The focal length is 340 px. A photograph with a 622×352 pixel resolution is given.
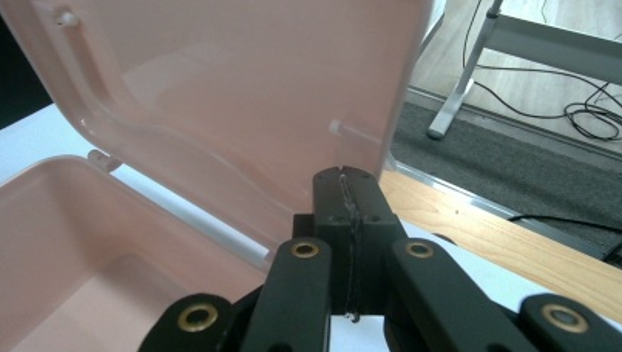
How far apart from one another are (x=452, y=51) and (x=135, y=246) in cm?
197.1

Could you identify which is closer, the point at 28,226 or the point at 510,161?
the point at 28,226

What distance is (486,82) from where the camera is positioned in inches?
65.35

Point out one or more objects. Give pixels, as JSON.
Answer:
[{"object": "lid", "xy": [218, 68]}]

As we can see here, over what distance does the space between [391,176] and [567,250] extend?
0.203 metres

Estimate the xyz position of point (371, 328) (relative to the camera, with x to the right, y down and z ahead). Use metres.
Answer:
(0.050, 0.127, 0.279)

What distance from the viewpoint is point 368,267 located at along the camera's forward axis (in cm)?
7.9

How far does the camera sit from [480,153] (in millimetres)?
1327

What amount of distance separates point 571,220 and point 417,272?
4.542ft

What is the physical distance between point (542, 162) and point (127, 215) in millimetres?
1482

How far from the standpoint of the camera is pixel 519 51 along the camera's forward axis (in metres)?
1.346

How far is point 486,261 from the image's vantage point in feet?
1.060

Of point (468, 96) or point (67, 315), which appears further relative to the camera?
point (468, 96)

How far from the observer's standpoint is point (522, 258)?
34.8 centimetres

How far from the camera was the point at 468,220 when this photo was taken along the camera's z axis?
38.0 cm

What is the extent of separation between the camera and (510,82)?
1667mm

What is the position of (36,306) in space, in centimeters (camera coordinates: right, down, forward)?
(-21.6, 10.3, 26.4)
